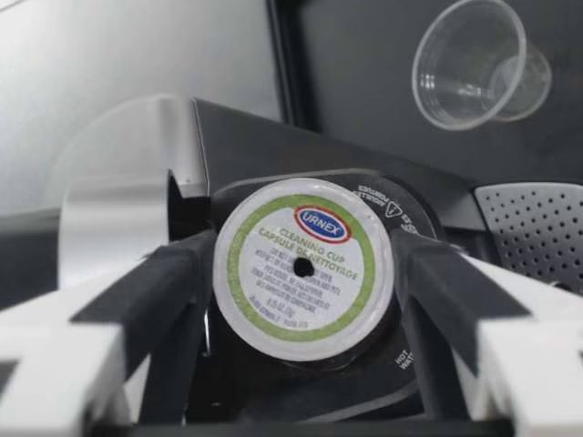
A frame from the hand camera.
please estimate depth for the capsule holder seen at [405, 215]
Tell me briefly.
Close to 21.2 centimetres.
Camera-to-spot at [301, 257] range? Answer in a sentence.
The camera is 18.7 centimetres from the spot at [301, 257].
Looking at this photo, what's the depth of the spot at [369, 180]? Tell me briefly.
22.0 centimetres.
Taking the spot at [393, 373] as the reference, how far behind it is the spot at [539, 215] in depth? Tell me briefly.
by 20.3 centimetres
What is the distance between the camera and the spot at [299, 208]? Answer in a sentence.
The camera is 19.0 centimetres from the spot at [299, 208].
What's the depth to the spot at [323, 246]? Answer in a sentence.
The camera is 18.7 centimetres from the spot at [323, 246].
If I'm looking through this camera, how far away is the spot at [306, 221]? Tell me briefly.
18.9 centimetres, roughly.
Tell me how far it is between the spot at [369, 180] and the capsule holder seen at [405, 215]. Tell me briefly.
~2.0 centimetres
